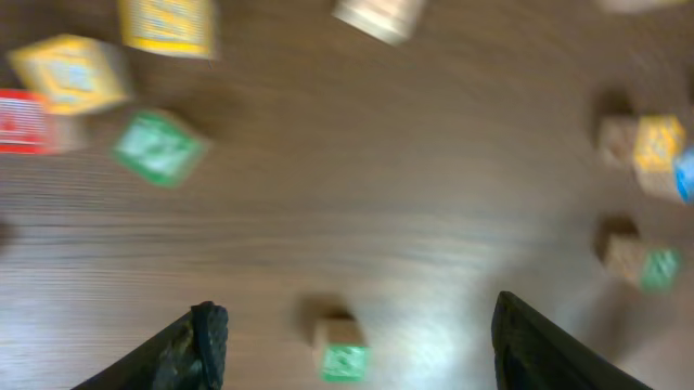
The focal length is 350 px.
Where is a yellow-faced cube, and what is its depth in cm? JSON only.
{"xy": [662, 137], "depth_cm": 24.0}
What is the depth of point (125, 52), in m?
0.194
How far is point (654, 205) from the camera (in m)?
0.296
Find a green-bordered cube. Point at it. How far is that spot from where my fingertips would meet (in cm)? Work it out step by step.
Where the fingertips would meet: pixel (344, 320), depth ≈ 9.5 cm
Green-bordered cube: pixel (159, 150), depth ≈ 18.3 cm
Forward = object depth - fingertip depth = 18.3 - 9.5 = 8.8 cm
Right of the fingertips ≈ -9.7 cm
Down from the fingertips ≈ -5.8 cm
Straight-line distance = √(forward² + right² + down²) = √(8.8² + (-9.7)² + (-5.8)²) = 14.3 cm
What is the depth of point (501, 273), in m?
0.283
